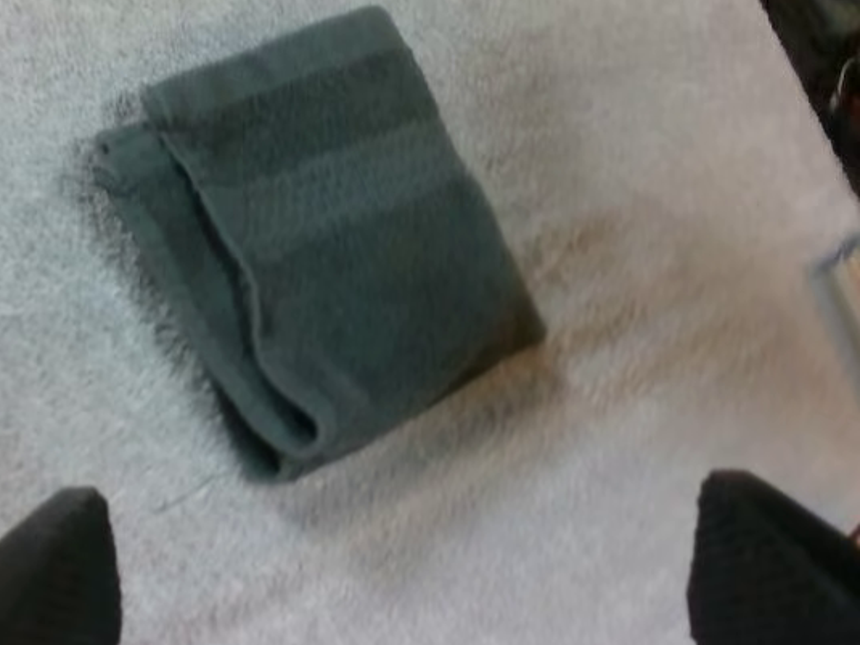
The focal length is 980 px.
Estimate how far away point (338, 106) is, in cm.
36.9
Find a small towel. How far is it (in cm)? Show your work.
Location: (293, 193)
Endpoints: (222, 61), (423, 407)
Size in pixels = √((423 - 222)² + (407 - 61)²) = 400 px
Physical size ≈ 14.3 cm
Distance from the camera = focal length · physical size / size in pixels = 980 · 14.3 / 400 = 35.0 cm
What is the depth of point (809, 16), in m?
1.13
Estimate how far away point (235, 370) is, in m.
0.32
